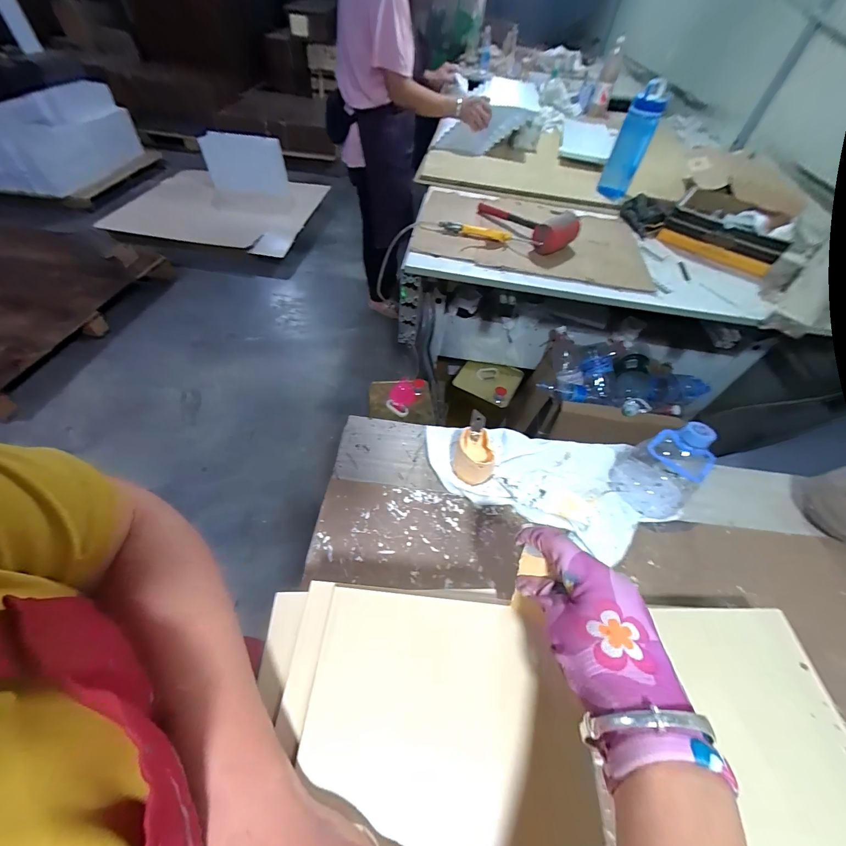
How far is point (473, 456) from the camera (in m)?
0.459
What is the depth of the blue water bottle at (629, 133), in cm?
115.1
